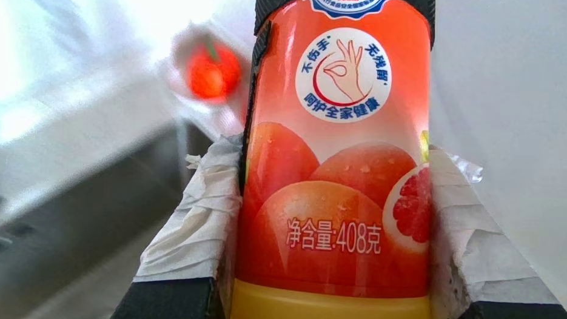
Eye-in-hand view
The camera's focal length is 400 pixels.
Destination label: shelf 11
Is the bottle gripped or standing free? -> The bottle is gripped between the two fingers.
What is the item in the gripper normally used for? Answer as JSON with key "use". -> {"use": "holding liquid"}
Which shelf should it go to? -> Shelf 11
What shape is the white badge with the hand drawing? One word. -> Round
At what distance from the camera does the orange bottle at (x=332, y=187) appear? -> Approx. 3.9 in.
